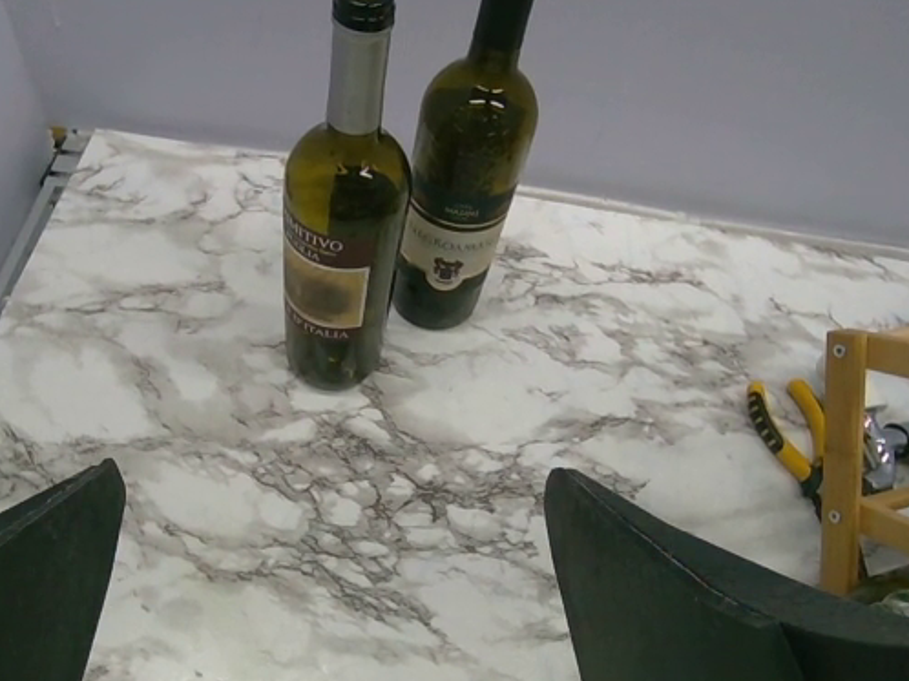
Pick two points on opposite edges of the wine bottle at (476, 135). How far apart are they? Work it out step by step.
Physical span ≈ 7.1 cm
Edge pixels: (418, 125), (529, 145)
Span in pixels = √((529 − 418)² + (145 − 125)²) = 113 px
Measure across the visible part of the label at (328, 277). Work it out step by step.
Physical span ≈ 5.6 cm
Edge pixels: (283, 270), (368, 283)
Span in pixels = √((368 − 283)² + (283 − 270)²) = 86 px
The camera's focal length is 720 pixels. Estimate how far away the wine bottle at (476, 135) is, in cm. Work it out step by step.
Depth = focal length × physical span / span in pixels = 720 × 7.1 / 113 = 45.2 cm
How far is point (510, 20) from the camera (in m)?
0.388
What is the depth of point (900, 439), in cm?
54.5
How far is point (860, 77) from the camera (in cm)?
56.8
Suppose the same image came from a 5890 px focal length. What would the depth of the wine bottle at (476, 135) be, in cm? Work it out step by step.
Depth = focal length × physical span / span in pixels = 5890 × 7.1 / 113 = 370.1 cm
